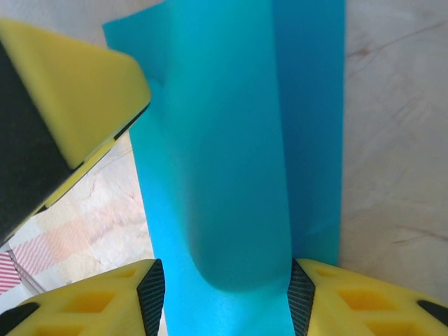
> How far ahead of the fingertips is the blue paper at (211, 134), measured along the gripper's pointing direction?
22 millimetres
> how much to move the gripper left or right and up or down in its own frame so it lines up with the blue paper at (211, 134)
5 millimetres to the left, then 41 millimetres up
